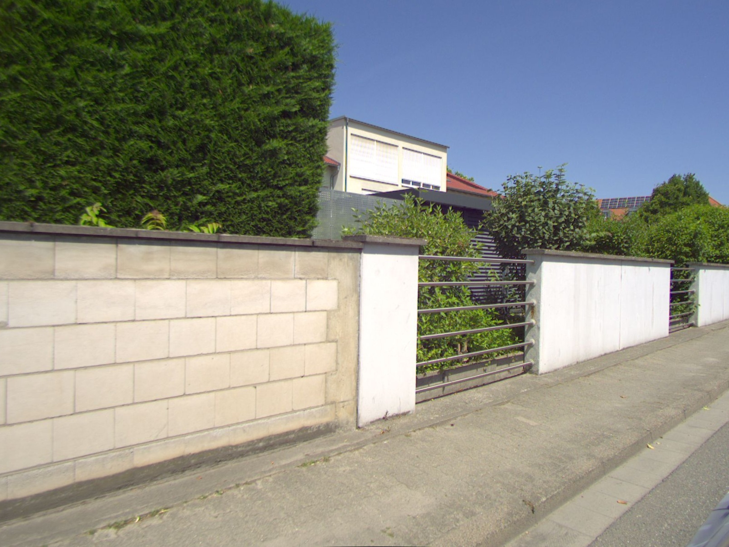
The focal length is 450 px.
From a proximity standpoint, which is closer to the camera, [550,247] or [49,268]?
[49,268]

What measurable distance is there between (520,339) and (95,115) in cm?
592

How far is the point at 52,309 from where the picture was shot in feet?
8.48

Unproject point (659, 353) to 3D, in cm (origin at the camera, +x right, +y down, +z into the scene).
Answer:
(496, 128, 746)

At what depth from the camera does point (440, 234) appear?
19.0 ft

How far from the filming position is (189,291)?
303 centimetres

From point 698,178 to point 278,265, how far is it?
214 feet

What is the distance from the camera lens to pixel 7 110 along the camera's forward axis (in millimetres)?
3015

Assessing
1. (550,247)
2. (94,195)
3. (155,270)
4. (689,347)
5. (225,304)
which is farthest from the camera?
(689,347)

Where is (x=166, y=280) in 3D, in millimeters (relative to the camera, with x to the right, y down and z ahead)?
(-1267, 43, 2954)

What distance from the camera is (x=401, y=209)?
616 cm

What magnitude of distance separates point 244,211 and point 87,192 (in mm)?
1210

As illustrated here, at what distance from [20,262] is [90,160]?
44.5 inches

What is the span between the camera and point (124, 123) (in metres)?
3.46

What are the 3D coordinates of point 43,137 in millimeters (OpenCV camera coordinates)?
(-2195, -897, 3169)

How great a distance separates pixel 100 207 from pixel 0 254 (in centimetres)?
97

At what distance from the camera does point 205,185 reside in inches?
153

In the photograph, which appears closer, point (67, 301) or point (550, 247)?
point (67, 301)

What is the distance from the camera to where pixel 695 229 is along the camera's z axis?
1112cm

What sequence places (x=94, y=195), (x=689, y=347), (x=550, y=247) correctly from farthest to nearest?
(x=689, y=347) → (x=550, y=247) → (x=94, y=195)

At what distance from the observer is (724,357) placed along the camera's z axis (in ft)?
23.9

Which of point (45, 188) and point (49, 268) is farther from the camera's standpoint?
point (45, 188)

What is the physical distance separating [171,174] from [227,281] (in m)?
1.12
